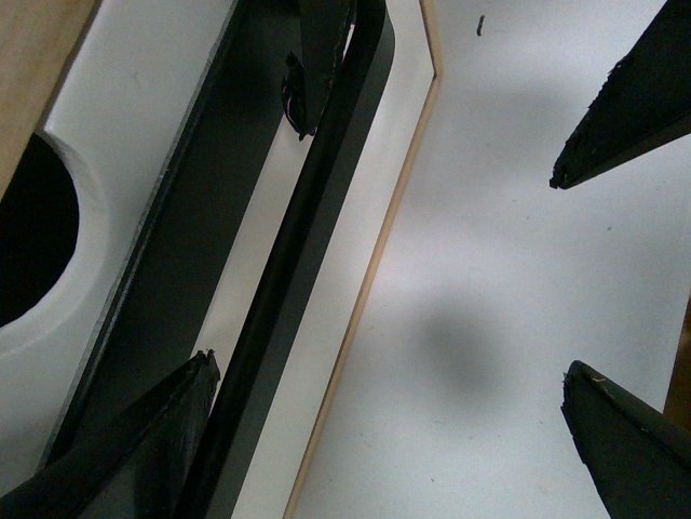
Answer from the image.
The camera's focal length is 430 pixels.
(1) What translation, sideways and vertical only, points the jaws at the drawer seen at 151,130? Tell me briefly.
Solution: 49 mm left and 49 mm up, then it's aligned.
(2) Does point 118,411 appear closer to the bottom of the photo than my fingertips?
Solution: Yes.
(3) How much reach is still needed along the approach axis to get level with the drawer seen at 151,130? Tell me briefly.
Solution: 13 mm more.
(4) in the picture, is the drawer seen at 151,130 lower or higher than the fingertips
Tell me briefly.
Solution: In the picture, the drawer seen at 151,130 appears higher than the fingertips.
